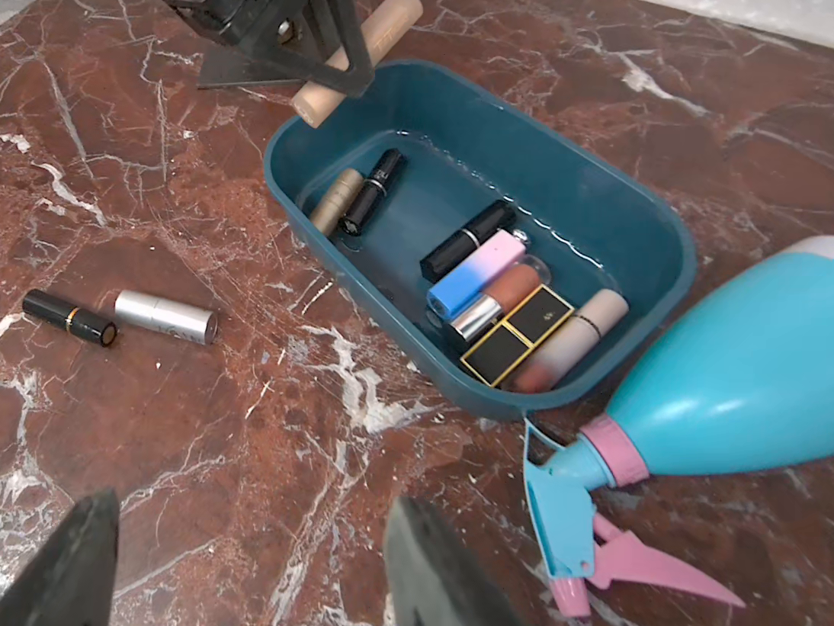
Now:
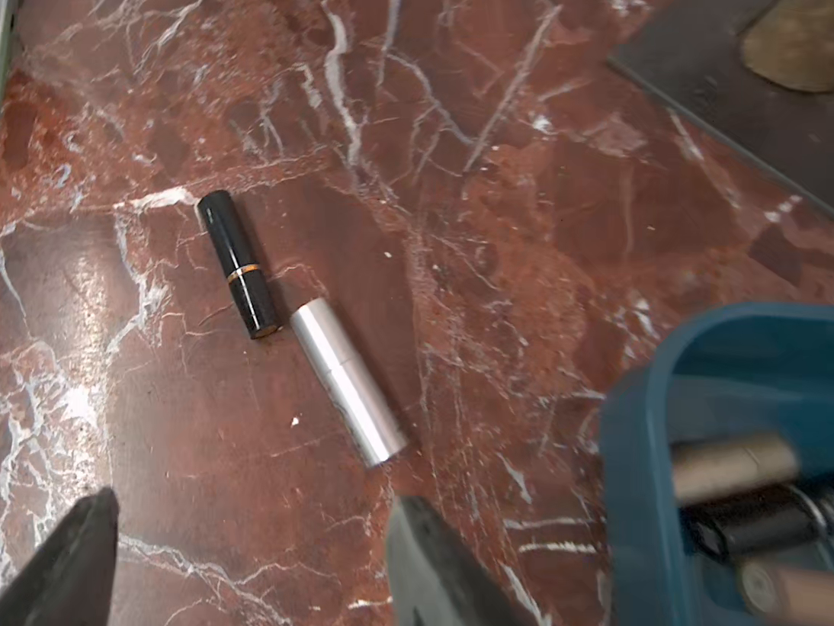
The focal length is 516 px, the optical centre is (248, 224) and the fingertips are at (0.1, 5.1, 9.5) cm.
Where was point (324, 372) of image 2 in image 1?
[153, 323]
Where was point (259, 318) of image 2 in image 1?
[102, 332]
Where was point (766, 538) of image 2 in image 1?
[369, 207]
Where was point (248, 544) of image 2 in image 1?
[174, 445]
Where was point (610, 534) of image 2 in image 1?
[327, 267]
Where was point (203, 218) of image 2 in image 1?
[33, 314]
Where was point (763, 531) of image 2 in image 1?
[366, 205]
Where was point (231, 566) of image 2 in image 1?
[173, 465]
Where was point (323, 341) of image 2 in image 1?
[141, 307]
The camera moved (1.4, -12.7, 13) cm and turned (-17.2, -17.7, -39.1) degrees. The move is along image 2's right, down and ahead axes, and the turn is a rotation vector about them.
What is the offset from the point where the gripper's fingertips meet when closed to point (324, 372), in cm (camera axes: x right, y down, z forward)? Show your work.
In image 1: (153, 323)
Lens distortion: small
Without the rotation = (153, 323) rotated by (17.2, 17.7, 39.1) degrees = (314, 149)
Shift in y = 149 - 372 = -223 px
Pixels from centre = 149 - 224 = -75 px
Depth = (focal length * move down - pixels from centre * move ahead) / shift = (516 * (-12.7) - (-75) * 13) / (-223) = (-6553.2 - (-975)) / (-223) = -5578.2 / (-223) = 25.0 cm
Right of the camera ≈ 3.7 cm
Down from the camera ≈ 6.7 cm
Offset = (right, down, depth) - fingertips = (3.7, 6.7, 25.0) - (0.1, 5.1, 9.5) = (3.6, 1.6, 15.5) cm
Would the fingertips close on that exact spot? no
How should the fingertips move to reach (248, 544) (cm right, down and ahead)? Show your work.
In image 1: (174, 445)
Lens distortion: small
Without the rotation = (174, 445) rotated by (17.2, 17.7, 39.1) degrees = (260, 249)
Shift in y = 249 - 544 = -295 px
Pixels from centre = 249 - 224 = 25 px
Depth = (focal length * move down - pixels from centre * move ahead) / shift = (516 * (-12.7) - 25 * 13) / (-295) = (-6553.2 - 325) / (-295) = -6878.2 / (-295) = 23.3 cm
Right of the camera ≈ 0.0 cm
Down from the camera ≈ 13.5 cm
Offset = (right, down, depth) - fingertips = (0.0, 13.5, 23.3) - (0.1, 5.1, 9.5) = (-0.1, 8.4, 13.8) cm
Would the fingertips close on that exact spot? no
